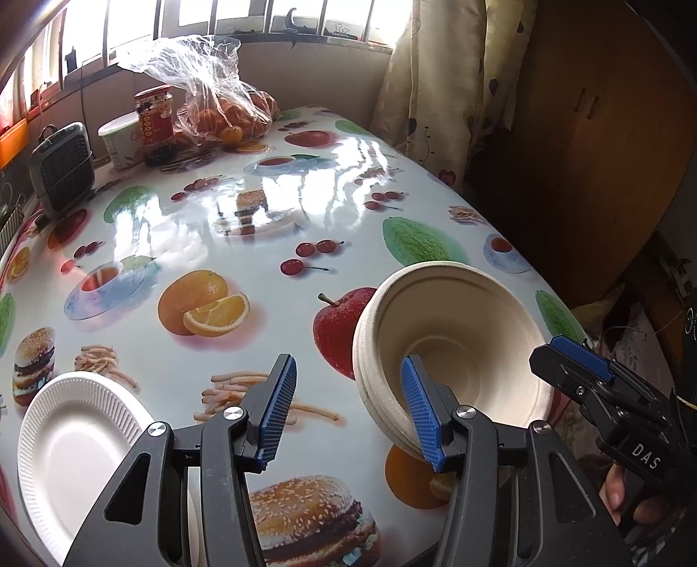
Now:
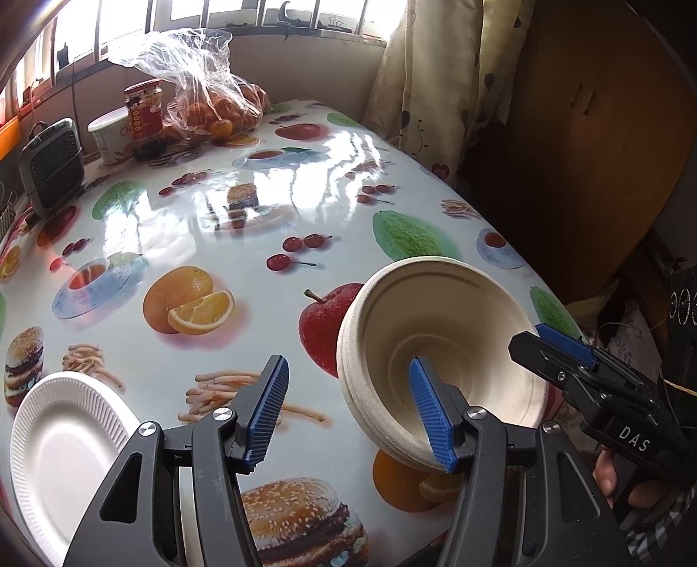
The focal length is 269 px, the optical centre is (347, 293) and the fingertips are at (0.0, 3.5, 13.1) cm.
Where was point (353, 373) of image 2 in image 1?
[369, 371]
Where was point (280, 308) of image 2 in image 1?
[294, 311]
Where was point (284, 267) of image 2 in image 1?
[298, 271]
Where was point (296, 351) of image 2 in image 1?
[311, 353]
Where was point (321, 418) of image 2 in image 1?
[335, 418]
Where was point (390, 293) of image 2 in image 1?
[402, 296]
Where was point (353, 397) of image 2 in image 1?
[369, 394]
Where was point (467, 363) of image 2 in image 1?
[475, 365]
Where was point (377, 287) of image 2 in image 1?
[390, 290]
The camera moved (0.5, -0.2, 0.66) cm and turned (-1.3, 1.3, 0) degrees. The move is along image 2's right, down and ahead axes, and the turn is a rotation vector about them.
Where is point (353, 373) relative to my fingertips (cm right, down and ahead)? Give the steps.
Same point in image 1: (369, 371)
Lens distortion: small
Without the rotation = (369, 371) rotated by (1.3, -1.3, 0) degrees = (363, 364)
Shift in x = 363 − 353 = 10 px
Pixels from centre = 363 − 347 = 16 px
Depth = (focal length × move right − pixels from centre × move ahead) / shift = (269 × 0.5 − 16 × 0.66) / 10 = (134.5 − 10.56) / 10 = 123.94 / 10 = 12.4 cm
Right of the camera = (x − centre x) × depth / focal length = (353 − 347) × 12.4 / 269 = 0.3 cm
Down from the camera = (y − centre y) × depth / focal length = (373 − 293) × 12.4 / 269 = 3.7 cm
Offset = (right, down, depth) − fingertips = (0.3, 3.7, 12.4) − (0.0, 3.5, 13.1) = (0.3, 0.2, -0.7) cm
Between the fingers? yes
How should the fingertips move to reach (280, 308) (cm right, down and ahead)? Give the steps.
Same point in image 1: (294, 311)
Lens distortion: small
Without the rotation = (294, 311) rotated by (1.3, -1.3, 0) degrees = (288, 305)
Shift in x = 288 − 280 = 8 px, too small to triangulate
Estimated depth ≈ 19.8 cm
Right of the camera = (x − centre x) × depth / focal length = (280 − 347) × 19.8 / 269 = -4.9 cm
Down from the camera = (y − centre y) × depth / focal length = (308 − 293) × 19.8 / 269 = 1.1 cm
Offset = (right, down, depth) − fingertips = (-4.9, 1.1, 19.8) − (0.0, 3.5, 13.1) = (-4.9, -2.4, 6.7) cm
Between the fingers? no
